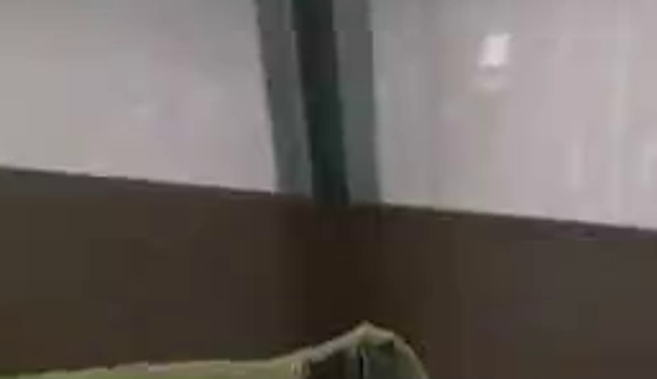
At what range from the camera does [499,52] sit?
2.176 ft

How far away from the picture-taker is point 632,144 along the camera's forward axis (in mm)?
667

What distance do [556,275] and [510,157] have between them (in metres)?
0.26

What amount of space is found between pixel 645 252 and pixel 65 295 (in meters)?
0.33

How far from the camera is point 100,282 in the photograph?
487 millimetres

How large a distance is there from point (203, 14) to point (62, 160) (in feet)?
0.73

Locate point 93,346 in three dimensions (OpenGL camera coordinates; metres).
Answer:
(-0.124, -0.083, -0.441)

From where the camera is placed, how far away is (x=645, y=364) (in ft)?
1.29

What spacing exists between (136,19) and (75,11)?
0.198 ft

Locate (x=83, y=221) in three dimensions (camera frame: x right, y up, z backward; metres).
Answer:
(-0.161, -0.021, -0.544)

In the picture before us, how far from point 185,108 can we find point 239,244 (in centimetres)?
29.1

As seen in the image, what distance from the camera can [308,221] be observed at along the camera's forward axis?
0.52m

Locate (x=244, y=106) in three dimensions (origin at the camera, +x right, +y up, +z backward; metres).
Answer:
(-0.077, 0.075, -0.754)

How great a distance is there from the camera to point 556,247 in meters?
0.48

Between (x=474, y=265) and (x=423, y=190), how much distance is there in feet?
0.89

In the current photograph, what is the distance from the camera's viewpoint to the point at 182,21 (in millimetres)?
727

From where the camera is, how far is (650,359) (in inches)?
15.58

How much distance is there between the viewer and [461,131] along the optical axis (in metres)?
0.70
